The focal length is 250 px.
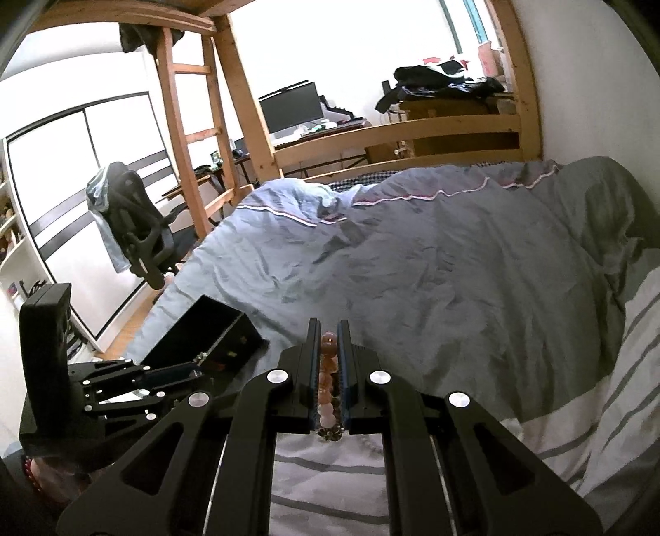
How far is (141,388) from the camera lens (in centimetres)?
15.2

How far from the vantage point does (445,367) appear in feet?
0.828

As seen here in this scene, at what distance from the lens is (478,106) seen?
0.725 metres

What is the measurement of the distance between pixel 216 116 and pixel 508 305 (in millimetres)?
1081

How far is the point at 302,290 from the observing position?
429mm

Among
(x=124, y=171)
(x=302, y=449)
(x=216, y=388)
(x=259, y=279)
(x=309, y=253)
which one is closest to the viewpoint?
(x=302, y=449)

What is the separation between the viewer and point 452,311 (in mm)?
310

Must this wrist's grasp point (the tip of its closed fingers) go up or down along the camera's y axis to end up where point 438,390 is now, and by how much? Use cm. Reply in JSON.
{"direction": "down", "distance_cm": 9.8}

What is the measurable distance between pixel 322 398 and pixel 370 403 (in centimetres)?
5.4

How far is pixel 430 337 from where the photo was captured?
0.292 metres

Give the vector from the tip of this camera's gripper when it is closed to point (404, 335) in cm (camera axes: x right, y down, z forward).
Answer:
(9.4, 5.1, 18.0)

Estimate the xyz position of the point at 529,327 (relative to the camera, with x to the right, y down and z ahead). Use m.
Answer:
(0.250, 0.076, 0.240)

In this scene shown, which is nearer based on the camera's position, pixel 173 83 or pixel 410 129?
pixel 173 83

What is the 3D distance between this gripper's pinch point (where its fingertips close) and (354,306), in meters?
0.243

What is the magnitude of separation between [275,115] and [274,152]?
117.7 cm

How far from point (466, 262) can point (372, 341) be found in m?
0.205

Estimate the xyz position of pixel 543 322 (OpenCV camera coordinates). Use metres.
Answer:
(0.265, 0.069, 0.230)

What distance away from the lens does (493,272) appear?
331 millimetres

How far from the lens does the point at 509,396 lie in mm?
189

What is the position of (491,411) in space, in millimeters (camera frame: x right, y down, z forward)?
(156, 140, 181)

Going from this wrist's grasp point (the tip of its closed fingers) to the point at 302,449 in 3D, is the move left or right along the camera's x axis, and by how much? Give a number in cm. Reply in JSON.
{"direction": "left", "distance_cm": 3.1}

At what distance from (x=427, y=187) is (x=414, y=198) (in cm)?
6.3

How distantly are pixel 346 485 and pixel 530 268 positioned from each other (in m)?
0.354

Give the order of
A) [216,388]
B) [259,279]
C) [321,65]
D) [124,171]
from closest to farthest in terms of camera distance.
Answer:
[216,388]
[259,279]
[124,171]
[321,65]

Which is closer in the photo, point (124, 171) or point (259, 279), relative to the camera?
point (259, 279)

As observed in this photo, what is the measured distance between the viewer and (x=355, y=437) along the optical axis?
0.741 feet

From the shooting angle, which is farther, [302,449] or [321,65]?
[321,65]
